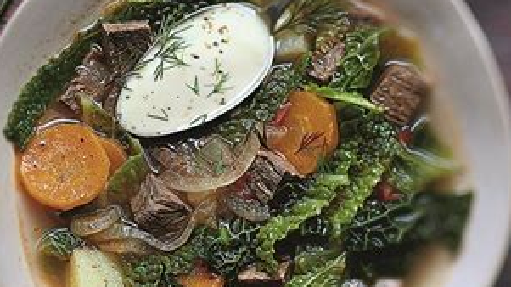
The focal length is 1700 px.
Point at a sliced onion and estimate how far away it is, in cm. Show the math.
Location: (204, 162)
Edge pixels: (160, 168), (255, 155)
Size in pixels = √((255 - 160)² + (168 - 155)²) = 96 px
Actual size ≈ 3.2 cm
Depth = focal length · actual size / size in pixels = 1700 · 3.2 / 96 = 56.7 cm
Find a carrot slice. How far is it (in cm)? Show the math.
Location: (63, 165)
Edge pixels: (24, 187), (102, 146)
Size in pixels = √((102 - 24)² + (187 - 146)²) = 88 px
Actual size ≈ 3.0 cm
Depth = focal length · actual size / size in pixels = 1700 · 3.0 / 88 = 58.0 cm
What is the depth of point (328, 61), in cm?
58.7
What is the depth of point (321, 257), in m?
0.591
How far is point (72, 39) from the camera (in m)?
0.568
